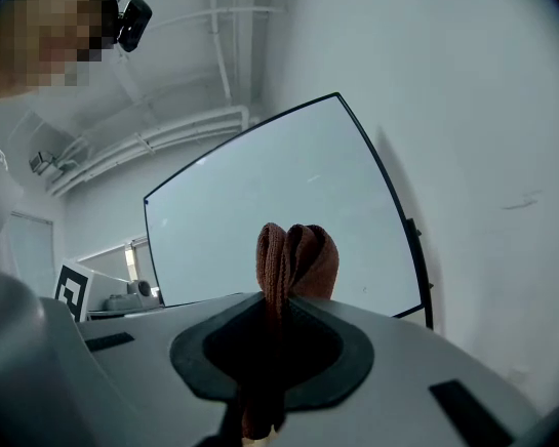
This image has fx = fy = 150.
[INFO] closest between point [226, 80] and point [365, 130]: point [365, 130]
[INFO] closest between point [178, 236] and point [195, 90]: point [178, 236]
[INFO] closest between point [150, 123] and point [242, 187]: point [242, 187]
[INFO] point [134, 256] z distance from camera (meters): 1.8
